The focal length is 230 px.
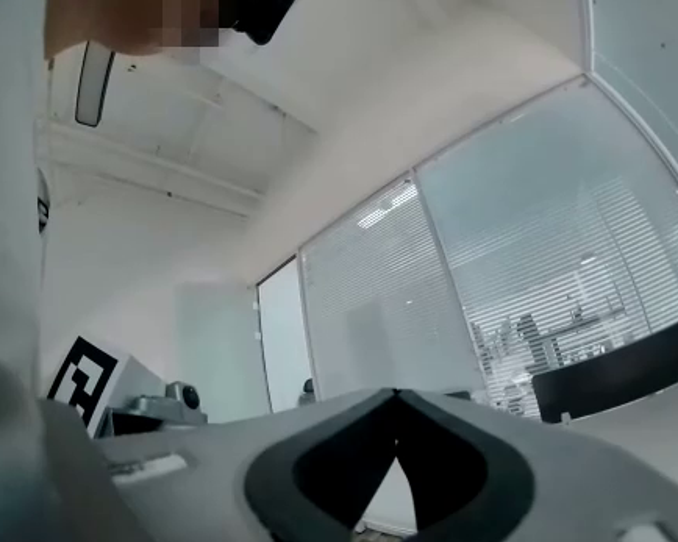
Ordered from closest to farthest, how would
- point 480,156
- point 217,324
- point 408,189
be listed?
1. point 480,156
2. point 408,189
3. point 217,324

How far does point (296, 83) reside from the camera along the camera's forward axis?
1.895m

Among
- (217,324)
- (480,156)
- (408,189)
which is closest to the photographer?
(480,156)

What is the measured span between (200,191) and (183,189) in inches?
7.84

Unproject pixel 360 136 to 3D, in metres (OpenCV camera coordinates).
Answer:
(0.134, -1.108, 1.803)

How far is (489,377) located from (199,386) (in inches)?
90.89

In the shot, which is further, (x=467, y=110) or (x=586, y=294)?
(x=467, y=110)

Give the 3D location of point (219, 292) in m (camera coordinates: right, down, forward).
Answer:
(-1.252, 0.224, 2.451)

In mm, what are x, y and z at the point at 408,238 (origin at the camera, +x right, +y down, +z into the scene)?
(400, -194, 1326)

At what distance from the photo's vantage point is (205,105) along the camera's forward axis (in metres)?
1.922

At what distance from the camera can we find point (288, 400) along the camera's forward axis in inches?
80.35

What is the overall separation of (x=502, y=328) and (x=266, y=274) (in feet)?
7.203

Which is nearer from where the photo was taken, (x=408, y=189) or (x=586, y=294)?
(x=586, y=294)

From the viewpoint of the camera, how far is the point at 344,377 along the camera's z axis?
1.525 meters

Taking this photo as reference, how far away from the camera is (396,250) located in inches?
54.15

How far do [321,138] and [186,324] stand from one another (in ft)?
7.182

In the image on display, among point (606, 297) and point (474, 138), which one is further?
point (474, 138)

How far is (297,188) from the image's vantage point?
2.335m

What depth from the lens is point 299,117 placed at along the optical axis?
218.4cm

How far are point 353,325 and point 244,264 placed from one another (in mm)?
1791

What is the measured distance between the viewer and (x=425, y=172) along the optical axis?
1307 mm

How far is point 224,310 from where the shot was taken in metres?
2.408

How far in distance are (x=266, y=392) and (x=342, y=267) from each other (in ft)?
5.163
